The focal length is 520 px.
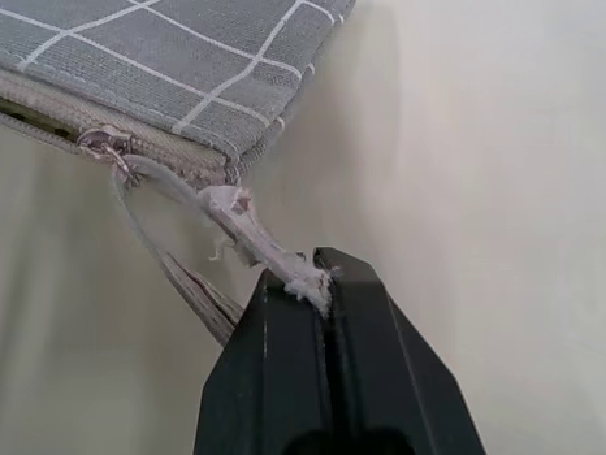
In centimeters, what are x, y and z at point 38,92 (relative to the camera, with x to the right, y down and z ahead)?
(-5.6, -2.8, 10.6)

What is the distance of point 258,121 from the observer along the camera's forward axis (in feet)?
0.361

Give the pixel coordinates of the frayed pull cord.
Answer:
(219, 208)

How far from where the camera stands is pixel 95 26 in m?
0.127

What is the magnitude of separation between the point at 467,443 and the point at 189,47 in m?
0.115

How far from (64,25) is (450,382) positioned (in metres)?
0.118

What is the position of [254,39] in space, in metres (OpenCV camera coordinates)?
(-0.014, -0.055, 0.149)

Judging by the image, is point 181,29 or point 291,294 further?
point 181,29

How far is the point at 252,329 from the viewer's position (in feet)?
0.226

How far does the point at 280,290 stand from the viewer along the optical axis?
74mm

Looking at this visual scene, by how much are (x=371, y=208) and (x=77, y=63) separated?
0.087 metres

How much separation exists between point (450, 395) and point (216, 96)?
80mm

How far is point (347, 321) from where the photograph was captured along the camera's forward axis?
0.221 feet

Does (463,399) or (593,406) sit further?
(593,406)

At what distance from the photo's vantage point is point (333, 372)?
2.51 inches

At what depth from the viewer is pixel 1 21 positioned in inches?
4.64

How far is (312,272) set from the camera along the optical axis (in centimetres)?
7.7
